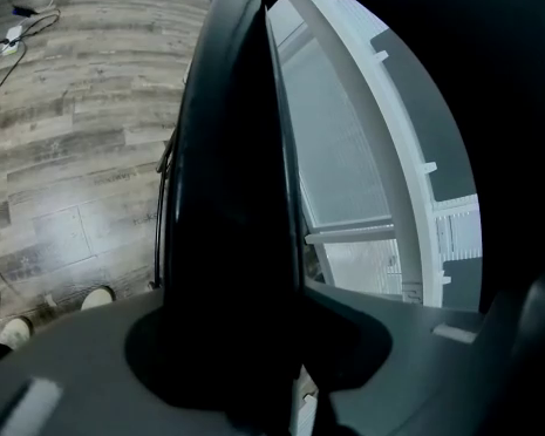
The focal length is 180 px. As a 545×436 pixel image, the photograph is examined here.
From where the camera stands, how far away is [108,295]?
45.3 cm

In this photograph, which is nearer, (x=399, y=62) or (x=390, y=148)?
(x=390, y=148)

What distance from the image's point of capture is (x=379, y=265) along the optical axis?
0.989m

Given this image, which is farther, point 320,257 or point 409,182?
point 320,257

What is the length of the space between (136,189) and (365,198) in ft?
3.590

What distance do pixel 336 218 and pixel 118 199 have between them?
1.133 meters

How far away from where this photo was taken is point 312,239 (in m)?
1.186

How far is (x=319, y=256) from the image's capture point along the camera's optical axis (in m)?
1.258

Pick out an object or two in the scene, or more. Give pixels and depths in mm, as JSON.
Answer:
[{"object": "dark seat panel", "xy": [231, 189], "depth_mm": 80}]

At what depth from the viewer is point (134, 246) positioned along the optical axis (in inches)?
22.11

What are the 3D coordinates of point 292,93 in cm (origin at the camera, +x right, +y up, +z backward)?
(13.8, 77.4, -93.7)

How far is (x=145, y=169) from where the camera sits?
605 mm

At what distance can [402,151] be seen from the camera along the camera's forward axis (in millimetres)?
254

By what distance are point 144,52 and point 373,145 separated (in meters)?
1.192

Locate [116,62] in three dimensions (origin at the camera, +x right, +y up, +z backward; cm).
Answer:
(-76.7, 74.7, -47.0)

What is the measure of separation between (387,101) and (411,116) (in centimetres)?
56.9

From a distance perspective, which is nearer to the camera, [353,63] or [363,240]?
[353,63]

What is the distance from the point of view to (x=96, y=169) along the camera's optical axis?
47.2 cm
